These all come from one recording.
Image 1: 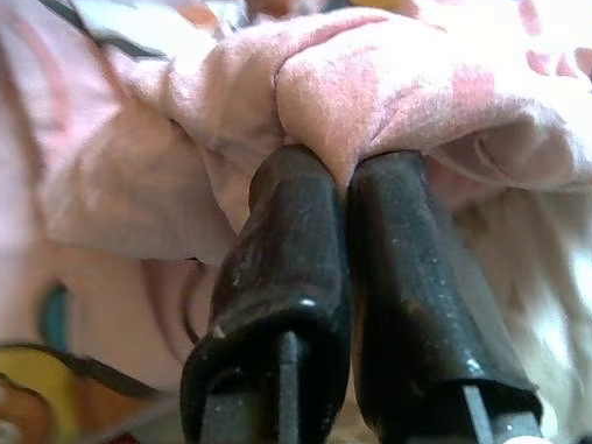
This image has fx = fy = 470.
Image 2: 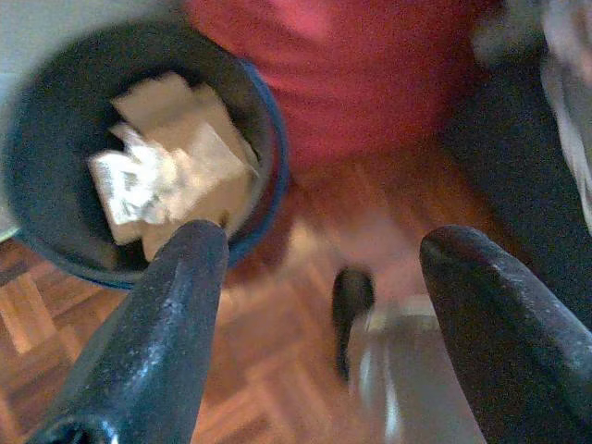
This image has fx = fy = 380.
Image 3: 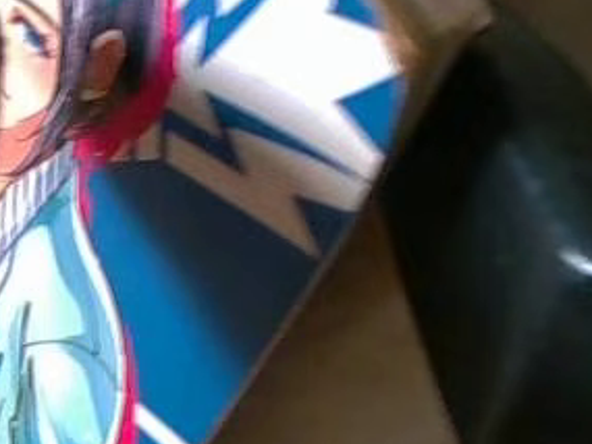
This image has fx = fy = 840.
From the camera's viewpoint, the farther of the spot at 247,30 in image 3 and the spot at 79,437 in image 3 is the spot at 79,437 in image 3.
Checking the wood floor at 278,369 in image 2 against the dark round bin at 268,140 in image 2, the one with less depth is the dark round bin.
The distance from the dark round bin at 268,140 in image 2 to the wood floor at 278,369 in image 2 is three hundred eighty-two millimetres.
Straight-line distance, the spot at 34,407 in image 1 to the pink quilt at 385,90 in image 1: two hundred twenty-eight millimetres.
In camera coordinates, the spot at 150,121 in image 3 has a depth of ninety-two millimetres.
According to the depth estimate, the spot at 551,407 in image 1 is two hundred fourteen millimetres from the camera.
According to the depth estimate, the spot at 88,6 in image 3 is ninety-six millimetres from the camera.
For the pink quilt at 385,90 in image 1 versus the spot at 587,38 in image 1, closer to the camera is the pink quilt at 385,90 in image 1.
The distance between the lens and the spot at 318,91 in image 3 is seventy-four millimetres.
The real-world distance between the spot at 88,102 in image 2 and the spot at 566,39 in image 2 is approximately five hundred fifty-eight millimetres.
